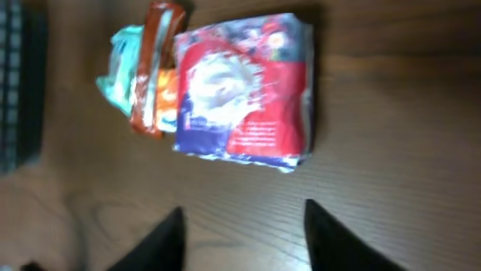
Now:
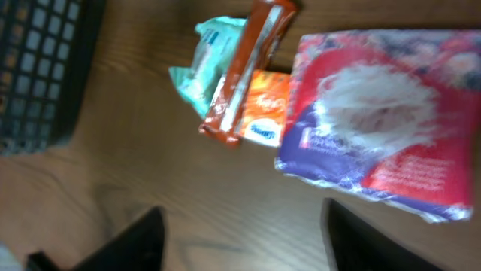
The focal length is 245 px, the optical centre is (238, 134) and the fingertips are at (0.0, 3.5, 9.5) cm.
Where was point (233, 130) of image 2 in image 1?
[153, 125]
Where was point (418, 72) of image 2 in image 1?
[249, 53]
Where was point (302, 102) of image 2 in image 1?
[181, 92]
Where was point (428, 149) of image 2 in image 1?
[260, 114]
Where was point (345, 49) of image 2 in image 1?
[203, 42]
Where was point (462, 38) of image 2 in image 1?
[274, 20]
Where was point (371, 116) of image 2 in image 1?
[216, 95]
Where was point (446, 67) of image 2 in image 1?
[266, 45]
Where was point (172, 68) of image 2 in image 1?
[99, 79]
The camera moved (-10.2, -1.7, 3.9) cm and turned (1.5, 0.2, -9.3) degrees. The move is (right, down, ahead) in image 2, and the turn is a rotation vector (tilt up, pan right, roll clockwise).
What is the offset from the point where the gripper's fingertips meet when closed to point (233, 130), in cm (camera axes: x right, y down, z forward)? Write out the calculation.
In image 1: (153, 125)
Lens distortion: small
Without the rotation = (153, 125) rotated by (-1.5, -0.2, 9.3) degrees = (154, 118)
Parallax in x = 154 − 233 = -79 px
Pixels from centre = 154 − 238 = -84 px
Depth = (focal length × move right − pixels from centre × move ahead) / parallax = (245 × (-10.2) − (-84) × 3.9) / (-79) = (-2499 − (-327.6)) / (-79) = -2171.4 / (-79) = 27.5 cm
Right of the camera = (x − centre x) × depth / focal length = (233 − 238) × 27.5 / 245 = -0.6 cm
Down from the camera = (y − centre y) × depth / focal length = (130 − 134) × 27.5 / 245 = -0.4 cm
From the fingertips = (right, down, depth) − fingertips = (-0.6, -0.4, 27.5) − (0.0, 3.5, 9.5) = (-0.6, -3.9, 18.0) cm
Would the fingertips close on that exact spot? no
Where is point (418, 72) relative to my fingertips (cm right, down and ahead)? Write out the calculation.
In image 1: (249, 53)
Lens distortion: small
Without the rotation = (249, 53) rotated by (-1.5, -0.2, 9.3) degrees = (260, 63)
Parallax in x = 260 − 418 = -158 px
Pixels from centre = 260 − 238 = 22 px
Depth = (focal length × move right − pixels from centre × move ahead) / parallax = (245 × (-10.2) − 22 × 3.9) / (-158) = (-2499 − 85.8) / (-158) = -2584.8 / (-158) = 16.4 cm
Right of the camera ≈ 12.3 cm
Down from the camera ≈ -4.2 cm
From the fingertips = (right, down, depth) − fingertips = (12.3, -4.2, 16.4) − (0.0, 3.5, 9.5) = (12.3, -7.7, 6.9) cm
Would the fingertips close on that exact spot? no
